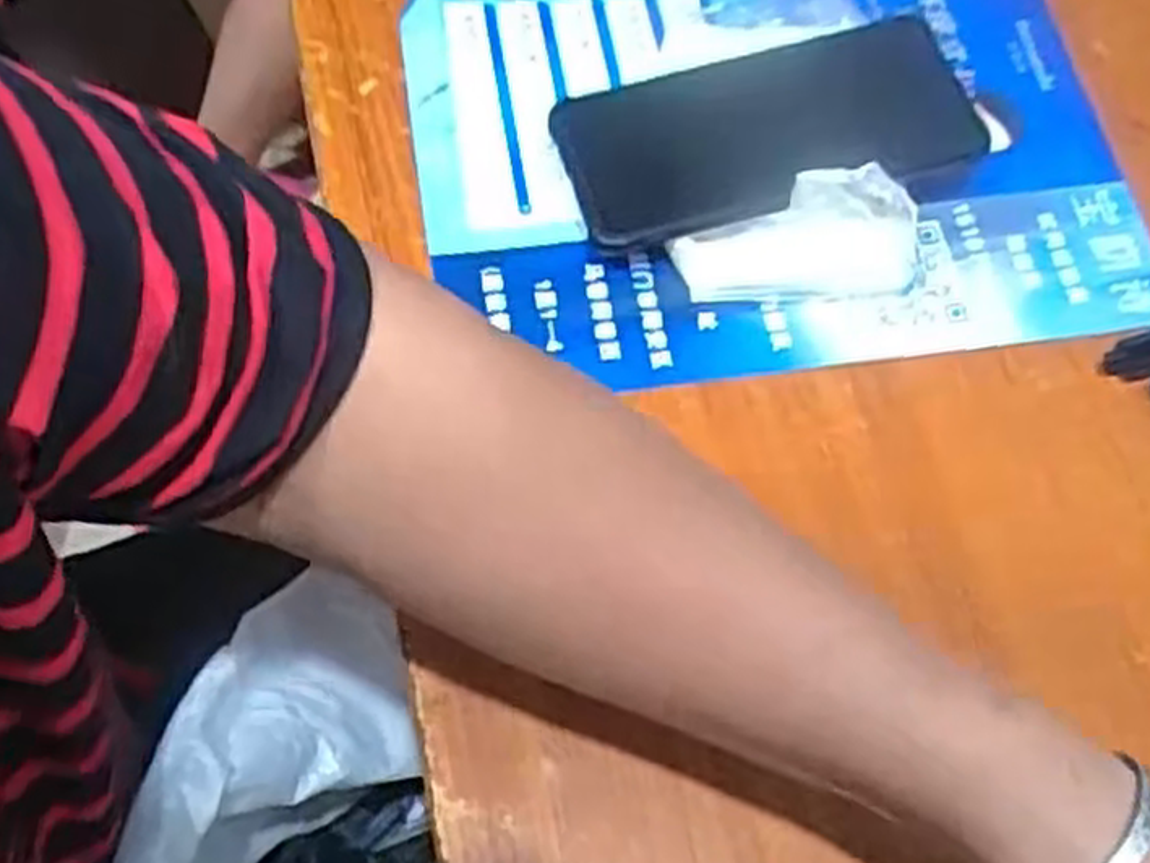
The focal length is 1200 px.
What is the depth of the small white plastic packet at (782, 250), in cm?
45.2
